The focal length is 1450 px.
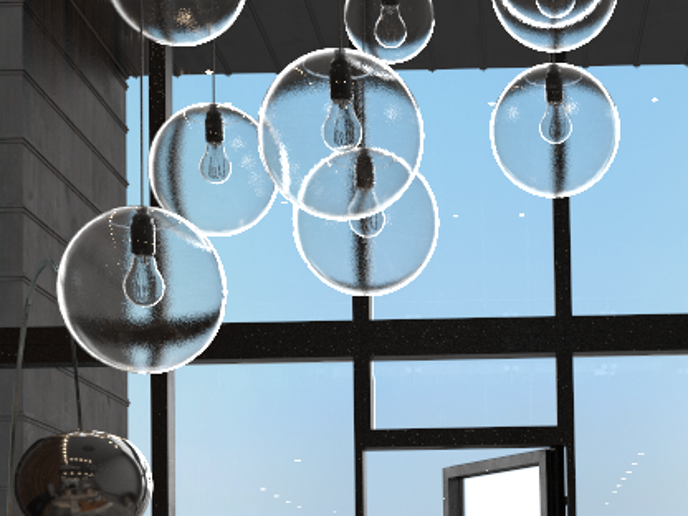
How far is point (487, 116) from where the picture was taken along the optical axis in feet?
21.3

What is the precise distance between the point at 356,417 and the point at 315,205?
4041mm

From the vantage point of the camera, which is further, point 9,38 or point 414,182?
point 9,38

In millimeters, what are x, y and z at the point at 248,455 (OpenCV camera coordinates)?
(-411, 839, 6240)

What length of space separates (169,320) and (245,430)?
424 centimetres

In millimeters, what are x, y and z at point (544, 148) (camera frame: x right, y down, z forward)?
(357, -193, 2633)

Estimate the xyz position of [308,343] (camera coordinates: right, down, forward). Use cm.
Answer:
(-15, 36, 622)

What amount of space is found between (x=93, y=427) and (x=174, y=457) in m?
0.37

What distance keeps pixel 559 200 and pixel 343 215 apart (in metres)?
4.18

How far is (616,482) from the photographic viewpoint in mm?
6021

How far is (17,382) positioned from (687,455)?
274cm

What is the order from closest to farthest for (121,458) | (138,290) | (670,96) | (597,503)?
1. (138,290)
2. (121,458)
3. (597,503)
4. (670,96)

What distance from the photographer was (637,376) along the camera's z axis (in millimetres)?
6122

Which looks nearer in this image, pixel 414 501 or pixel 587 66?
pixel 587 66

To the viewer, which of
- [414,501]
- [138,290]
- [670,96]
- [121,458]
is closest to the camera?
[138,290]

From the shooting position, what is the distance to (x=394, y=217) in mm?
2353

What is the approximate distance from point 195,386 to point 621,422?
183 centimetres

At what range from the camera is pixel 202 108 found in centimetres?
276

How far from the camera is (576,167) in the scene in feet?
8.69

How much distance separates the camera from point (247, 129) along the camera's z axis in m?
2.74

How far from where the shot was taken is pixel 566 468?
6.01 m

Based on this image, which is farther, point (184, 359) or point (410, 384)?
point (410, 384)

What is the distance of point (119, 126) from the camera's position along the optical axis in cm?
666
